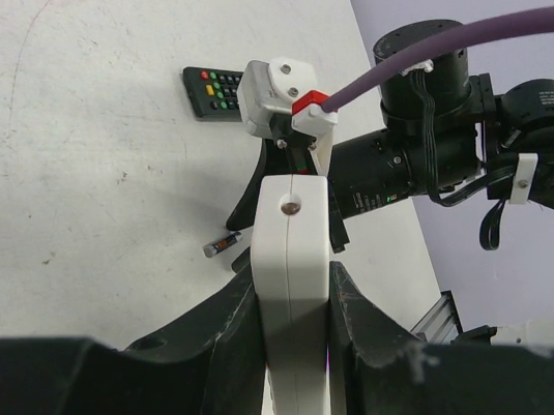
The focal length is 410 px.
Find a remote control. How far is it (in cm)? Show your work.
Pixel: (211, 87)
Opposite edges: (211, 120), (212, 68)
Span in the image = √((212 - 211)² + (120 - 68)²) = 52 px
Physical span ≈ 5.0 cm
Distance = focal length · physical span / span in the image = 410 · 5.0 / 52 = 39.4 cm
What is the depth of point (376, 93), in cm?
81.3
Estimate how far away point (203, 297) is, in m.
0.327
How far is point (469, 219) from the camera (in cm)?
79.2
